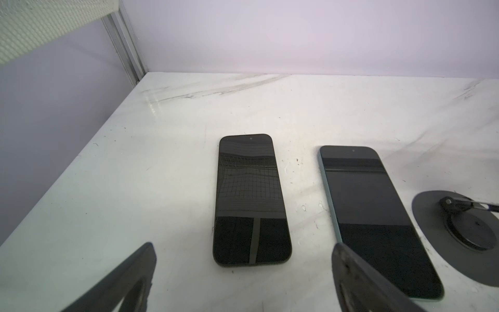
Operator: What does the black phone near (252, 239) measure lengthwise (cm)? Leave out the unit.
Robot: 14.6
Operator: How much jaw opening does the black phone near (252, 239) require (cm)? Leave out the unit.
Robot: 7.1
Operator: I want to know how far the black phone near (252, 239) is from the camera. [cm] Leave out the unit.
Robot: 16.4
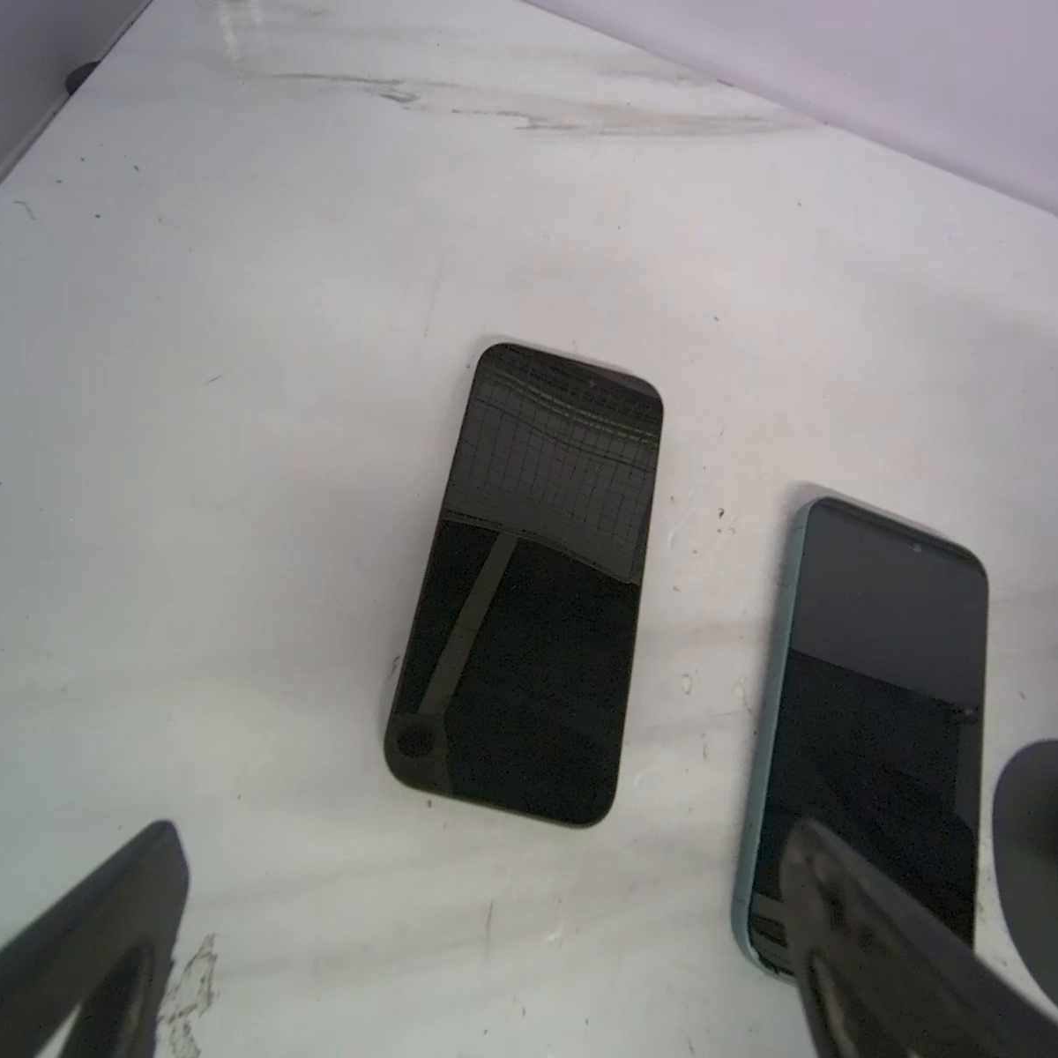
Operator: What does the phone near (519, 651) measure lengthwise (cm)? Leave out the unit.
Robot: 14.8
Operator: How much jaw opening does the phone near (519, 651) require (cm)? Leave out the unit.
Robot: 7.2
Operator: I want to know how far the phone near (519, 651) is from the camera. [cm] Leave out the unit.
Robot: 19.3
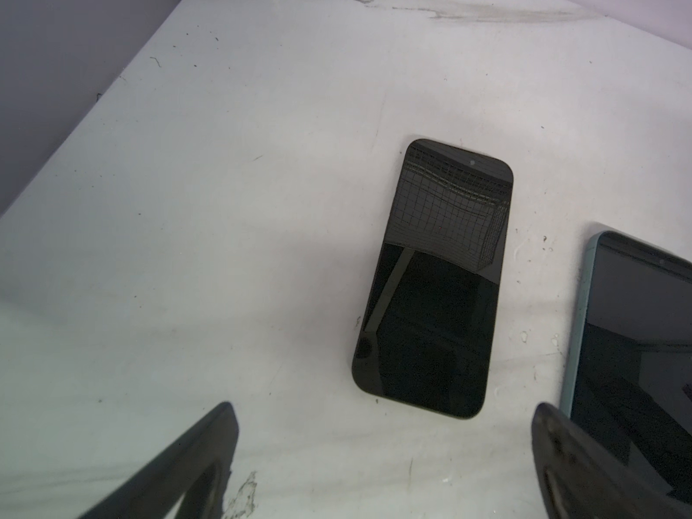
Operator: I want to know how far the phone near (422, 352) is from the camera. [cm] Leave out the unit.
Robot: 16.0
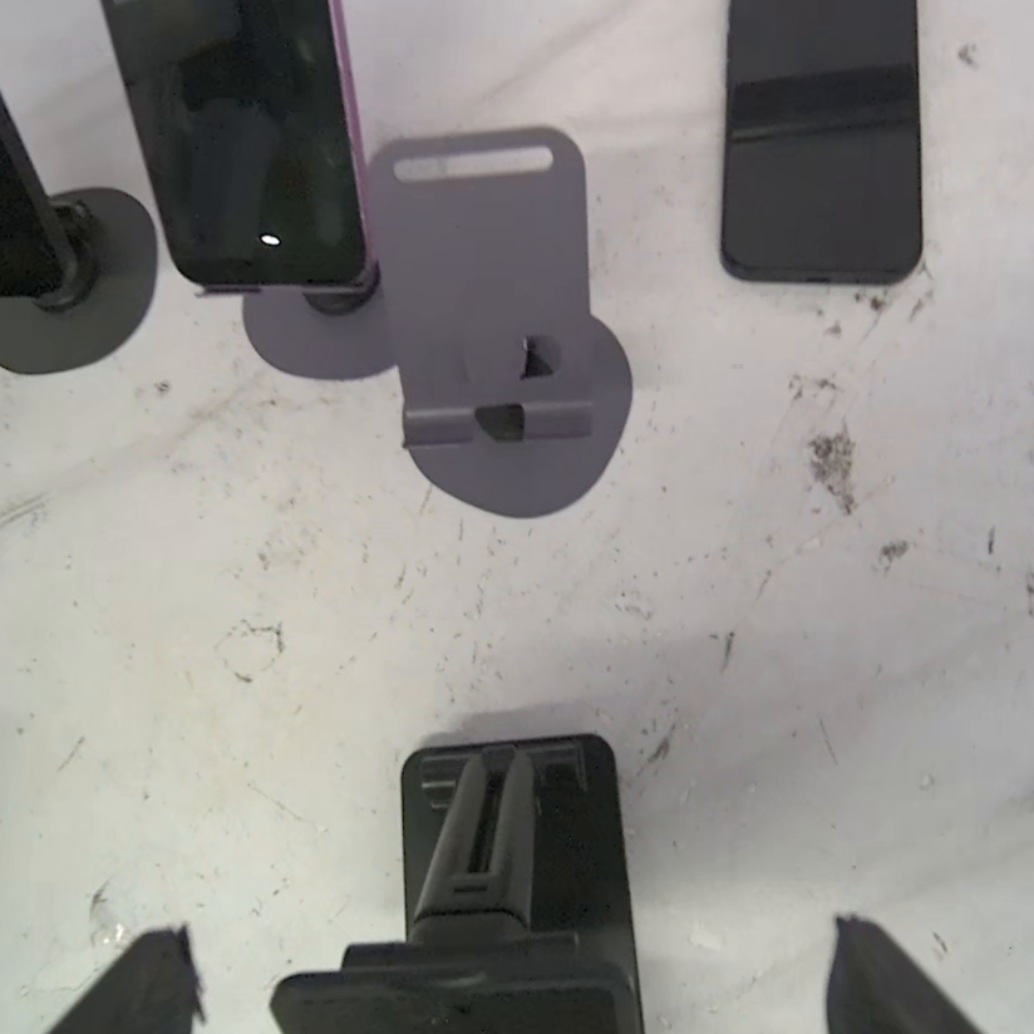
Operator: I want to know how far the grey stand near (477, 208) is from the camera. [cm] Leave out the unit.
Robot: 22.9
